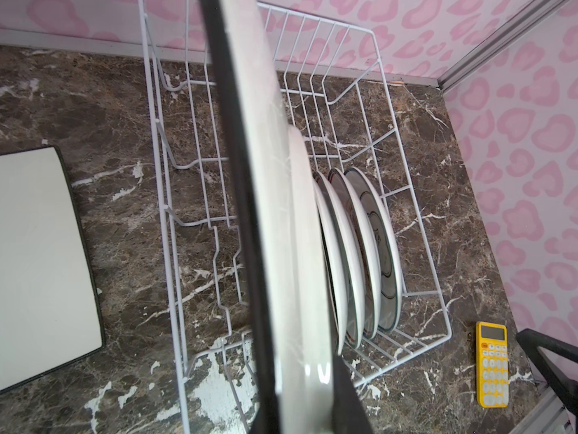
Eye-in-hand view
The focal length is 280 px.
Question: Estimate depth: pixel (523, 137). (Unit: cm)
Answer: 58.8 cm.

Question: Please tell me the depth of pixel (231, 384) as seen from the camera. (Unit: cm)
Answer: 35.3 cm.

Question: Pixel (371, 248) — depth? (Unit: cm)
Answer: 25.8 cm.

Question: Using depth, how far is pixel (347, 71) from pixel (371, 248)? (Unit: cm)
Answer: 43.8 cm.

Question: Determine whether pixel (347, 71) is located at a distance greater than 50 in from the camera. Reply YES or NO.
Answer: NO.

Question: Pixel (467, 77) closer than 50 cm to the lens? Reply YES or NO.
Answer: NO.

